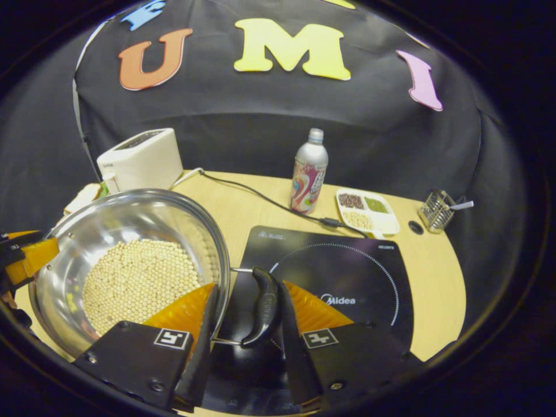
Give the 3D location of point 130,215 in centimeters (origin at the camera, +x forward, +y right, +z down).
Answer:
(21.3, -21.4, 1.1)

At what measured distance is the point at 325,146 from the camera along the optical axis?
1.897 feet

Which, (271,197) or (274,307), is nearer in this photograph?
(274,307)

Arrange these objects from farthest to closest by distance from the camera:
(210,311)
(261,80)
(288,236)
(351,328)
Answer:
(261,80) → (288,236) → (210,311) → (351,328)

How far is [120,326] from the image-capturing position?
0.147 ft

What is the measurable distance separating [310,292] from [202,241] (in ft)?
0.51

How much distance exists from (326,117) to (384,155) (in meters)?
0.26

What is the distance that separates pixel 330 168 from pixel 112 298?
0.69 meters

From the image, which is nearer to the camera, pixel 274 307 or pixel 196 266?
pixel 274 307

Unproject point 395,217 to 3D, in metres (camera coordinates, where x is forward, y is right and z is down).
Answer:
(0.422, 0.315, 0.024)

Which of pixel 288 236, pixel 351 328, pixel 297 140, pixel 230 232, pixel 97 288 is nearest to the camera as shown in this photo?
pixel 351 328

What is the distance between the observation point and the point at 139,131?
1.628ft

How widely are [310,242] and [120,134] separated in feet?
2.59

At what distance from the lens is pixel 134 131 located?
1.613ft

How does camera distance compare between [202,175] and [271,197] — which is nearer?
[271,197]

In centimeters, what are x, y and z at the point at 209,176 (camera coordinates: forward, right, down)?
(51.5, -19.6, -10.8)

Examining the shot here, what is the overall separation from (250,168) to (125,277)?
55.2 centimetres

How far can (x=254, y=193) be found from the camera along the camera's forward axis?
0.47 meters

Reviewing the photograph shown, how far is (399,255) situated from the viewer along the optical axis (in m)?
0.28

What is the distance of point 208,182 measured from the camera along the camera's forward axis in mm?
504

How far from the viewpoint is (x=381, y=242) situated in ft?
0.99

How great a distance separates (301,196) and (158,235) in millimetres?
288

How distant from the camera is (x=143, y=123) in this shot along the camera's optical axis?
1.575 feet
